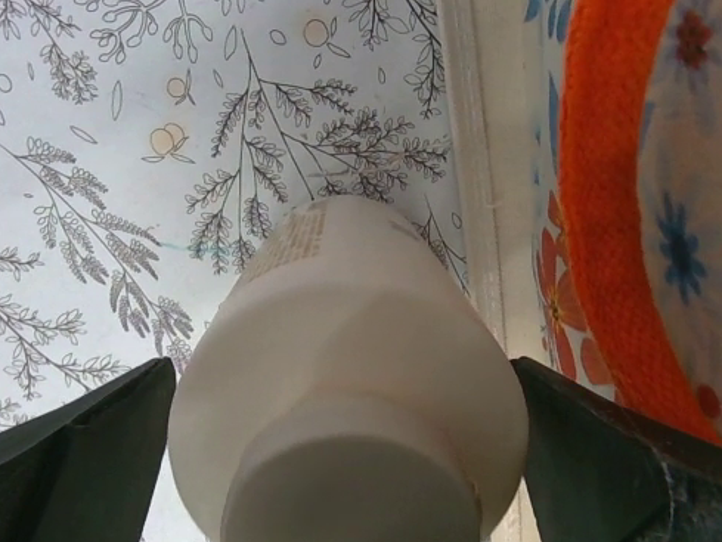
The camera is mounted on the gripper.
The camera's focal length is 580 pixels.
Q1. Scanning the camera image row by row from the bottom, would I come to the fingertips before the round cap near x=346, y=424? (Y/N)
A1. N

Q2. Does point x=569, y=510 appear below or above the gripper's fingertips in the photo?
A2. below

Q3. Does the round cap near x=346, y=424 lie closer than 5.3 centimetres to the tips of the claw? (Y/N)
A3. N

